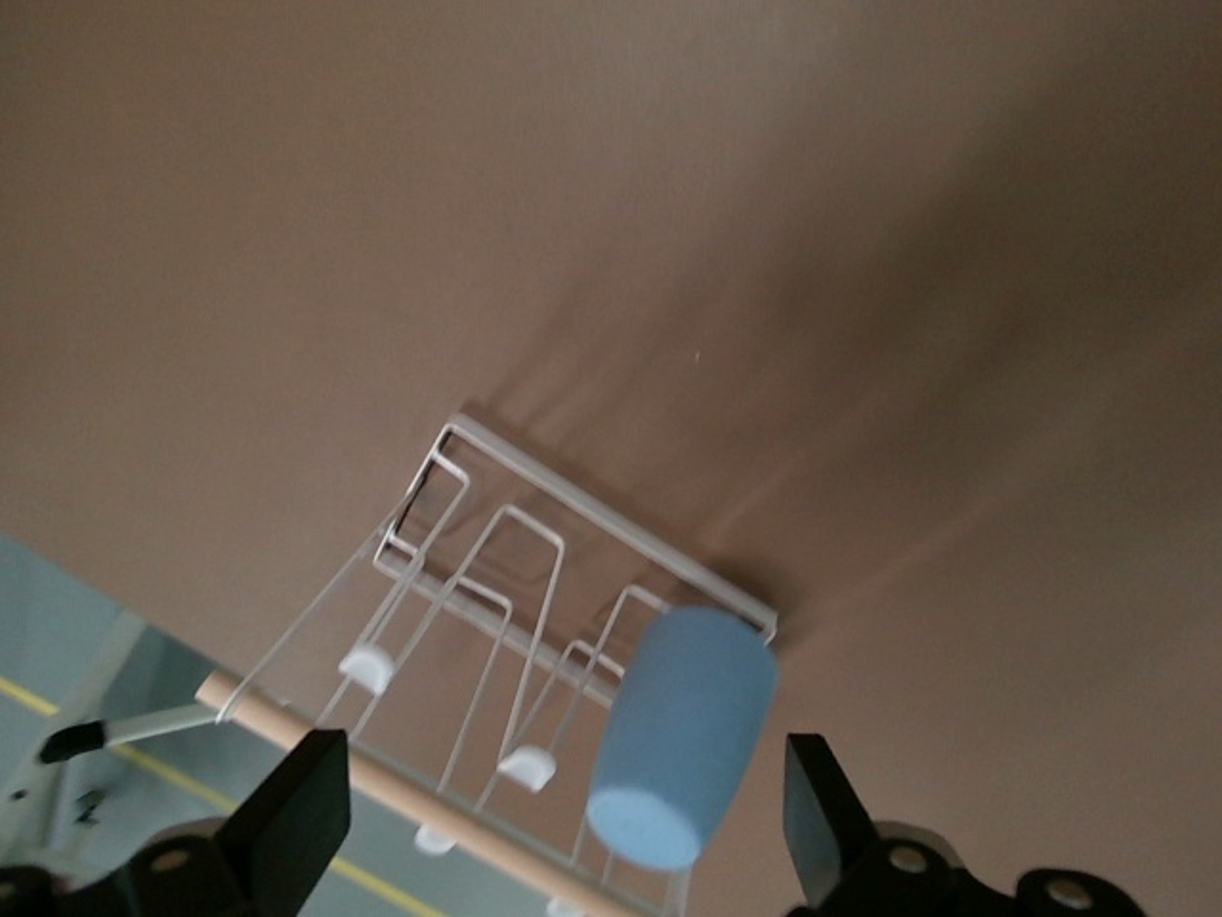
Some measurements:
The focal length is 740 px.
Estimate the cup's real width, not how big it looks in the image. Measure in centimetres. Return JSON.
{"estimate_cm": 7.0}
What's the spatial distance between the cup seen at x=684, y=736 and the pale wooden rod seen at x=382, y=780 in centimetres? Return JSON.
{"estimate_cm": 13.4}
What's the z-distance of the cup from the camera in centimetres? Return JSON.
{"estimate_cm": 33.4}
